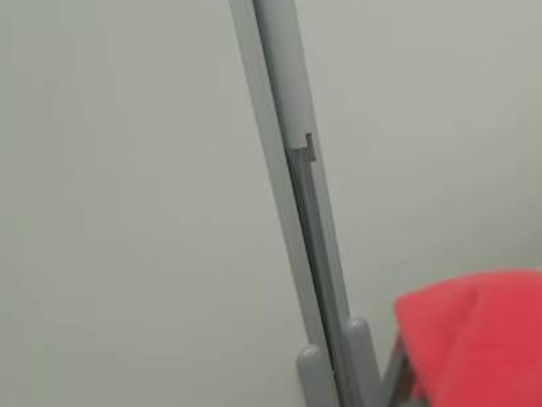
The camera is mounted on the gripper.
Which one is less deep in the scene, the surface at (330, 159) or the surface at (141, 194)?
That's the surface at (141, 194).

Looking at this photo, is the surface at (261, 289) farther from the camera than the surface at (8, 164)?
Yes

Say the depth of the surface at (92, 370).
663mm, roughly.

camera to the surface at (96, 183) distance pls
Estimated at 639mm.

